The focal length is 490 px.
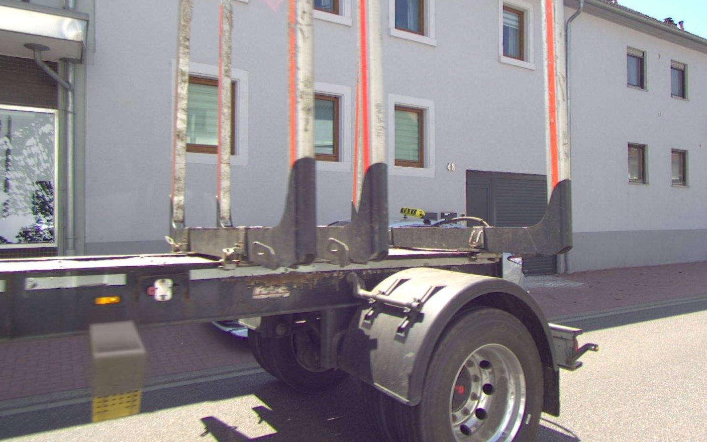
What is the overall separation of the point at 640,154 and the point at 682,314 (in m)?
8.78

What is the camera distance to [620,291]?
9.71 m

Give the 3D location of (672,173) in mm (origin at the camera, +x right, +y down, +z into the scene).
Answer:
(10517, -1512, 16405)

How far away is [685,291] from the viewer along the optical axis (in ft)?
32.5

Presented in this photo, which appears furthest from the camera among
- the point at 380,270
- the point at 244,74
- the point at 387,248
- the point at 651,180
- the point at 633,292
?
the point at 651,180

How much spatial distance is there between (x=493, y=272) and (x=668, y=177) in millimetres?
15811

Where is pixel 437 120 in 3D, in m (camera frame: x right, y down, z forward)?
(0.44, -0.52, 2.61)

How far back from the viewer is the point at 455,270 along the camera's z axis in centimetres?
346

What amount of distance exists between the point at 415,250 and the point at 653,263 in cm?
1404

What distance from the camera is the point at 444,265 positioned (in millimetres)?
3369

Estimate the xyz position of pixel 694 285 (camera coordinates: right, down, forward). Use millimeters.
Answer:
(7238, 1310, 10673)

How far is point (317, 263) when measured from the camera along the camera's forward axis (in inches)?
119

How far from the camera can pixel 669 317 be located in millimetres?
7305

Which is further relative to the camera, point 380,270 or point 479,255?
point 479,255

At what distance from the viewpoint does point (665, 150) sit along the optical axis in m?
15.6

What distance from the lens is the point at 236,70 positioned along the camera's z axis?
4314 mm

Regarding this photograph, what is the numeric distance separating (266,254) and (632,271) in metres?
12.2

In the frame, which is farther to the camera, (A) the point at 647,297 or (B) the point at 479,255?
(A) the point at 647,297

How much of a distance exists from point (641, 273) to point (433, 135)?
1165 centimetres

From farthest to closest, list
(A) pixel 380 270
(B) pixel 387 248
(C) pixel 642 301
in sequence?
(C) pixel 642 301 > (A) pixel 380 270 > (B) pixel 387 248

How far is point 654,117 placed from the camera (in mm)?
15207

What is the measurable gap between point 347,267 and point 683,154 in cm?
1722

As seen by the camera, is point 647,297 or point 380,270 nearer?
point 380,270
